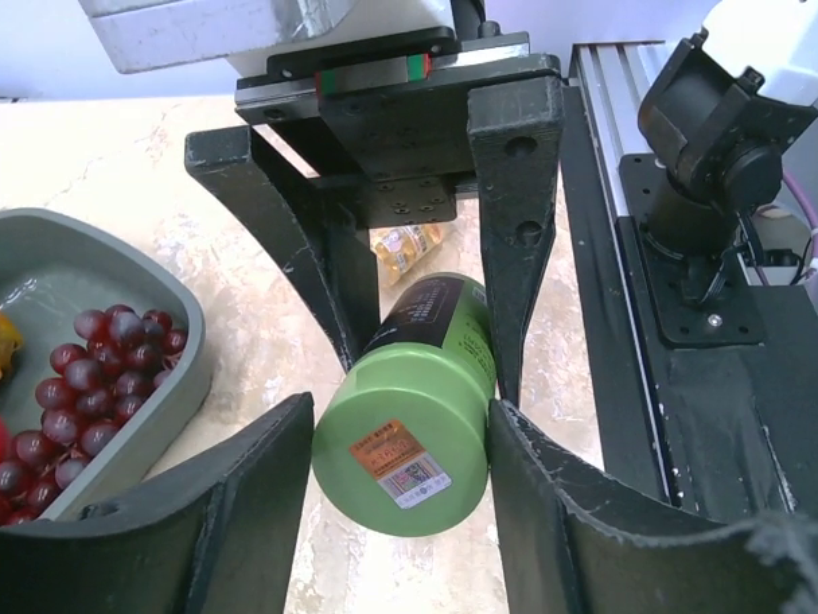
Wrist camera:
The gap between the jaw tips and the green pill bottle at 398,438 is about 0.4 in.
